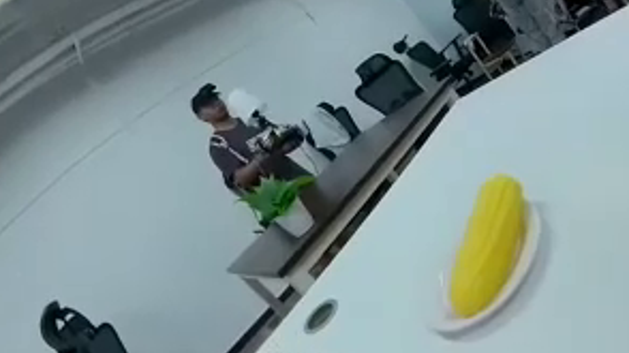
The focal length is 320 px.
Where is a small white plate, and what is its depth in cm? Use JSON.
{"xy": [450, 324], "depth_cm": 26.5}
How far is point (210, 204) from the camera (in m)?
2.867
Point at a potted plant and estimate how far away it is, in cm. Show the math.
Pixel: (274, 200)
Opposite edges: (246, 203), (304, 206)
Span in pixels = sqrt((304 - 246)^2 + (206 - 203)^2) = 58 px
True span ≈ 18.4 cm
Distance = focal length * true span / span in pixels = 320 * 18.4 / 58 = 101.5 cm
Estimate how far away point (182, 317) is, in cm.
257.0
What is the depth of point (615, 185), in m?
0.248
